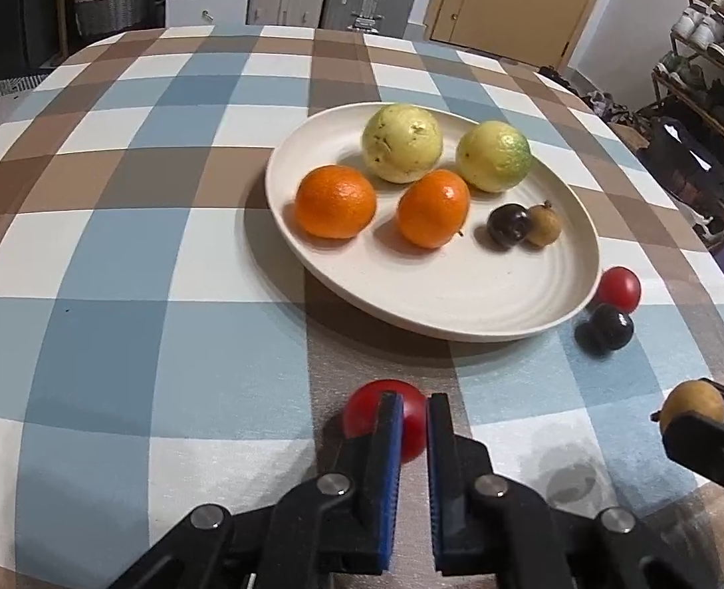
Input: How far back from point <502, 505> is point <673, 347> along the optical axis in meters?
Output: 0.141 meters
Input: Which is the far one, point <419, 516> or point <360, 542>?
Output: point <419, 516>
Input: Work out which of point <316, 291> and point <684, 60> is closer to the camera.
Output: point <316, 291>
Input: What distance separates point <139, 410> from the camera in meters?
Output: 0.143 meters
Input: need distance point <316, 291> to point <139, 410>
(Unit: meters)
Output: 0.099 meters
